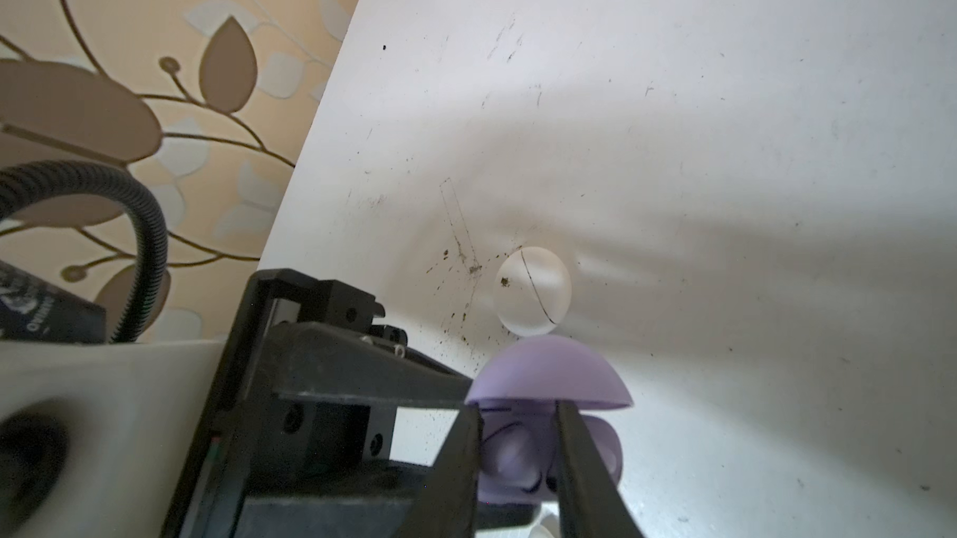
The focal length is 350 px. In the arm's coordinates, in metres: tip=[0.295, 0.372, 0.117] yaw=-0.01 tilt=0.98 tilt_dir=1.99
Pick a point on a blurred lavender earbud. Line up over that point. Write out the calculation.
Blurred lavender earbud: at (512, 454)
Where the gripper would land: (514, 423)
Error right in the image ≈ 0.000 m
Error up in the image ≈ -0.007 m
Image right, in the arm's axes = (cos(yaw), sin(yaw)) = (cos(-0.01), sin(-0.01)) = (1.000, -0.010)
Image up, in the arm's axes = (-sin(yaw), cos(yaw)) = (0.010, 1.000)
Move = error right · image right + error up · image up = 0.000 · (1.000, -0.010) + (-0.007) · (0.010, 1.000) = (0.000, -0.007) m
Goal = tip + move = (0.295, 0.372) + (0.000, -0.007) = (0.295, 0.365) m
Distance to move = √(0.000² + (-0.007)²) = 0.007 m
Lined up to begin with (within 0.02 m)? 0.007 < 0.02, so yes
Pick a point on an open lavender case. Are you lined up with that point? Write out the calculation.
Open lavender case: at (548, 372)
Where the gripper would land: (514, 423)
Error right in the image ≈ 0.010 m
Error up in the image ≈ 0.011 m
Image right, in the arm's axes = (cos(yaw), sin(yaw)) = (cos(-0.01), sin(-0.01)) = (1.000, -0.010)
Image up, in the arm's axes = (-sin(yaw), cos(yaw)) = (0.010, 1.000)
Move = error right · image right + error up · image up = 0.010 · (1.000, -0.010) + 0.011 · (0.010, 1.000) = (0.010, 0.011) m
Goal = tip + move = (0.295, 0.372) + (0.010, 0.011) = (0.305, 0.383) m
Distance to move = √(0.010² + 0.011²) = 0.015 m
Lined up (within 0.02 m)? 0.015 < 0.02, so yes
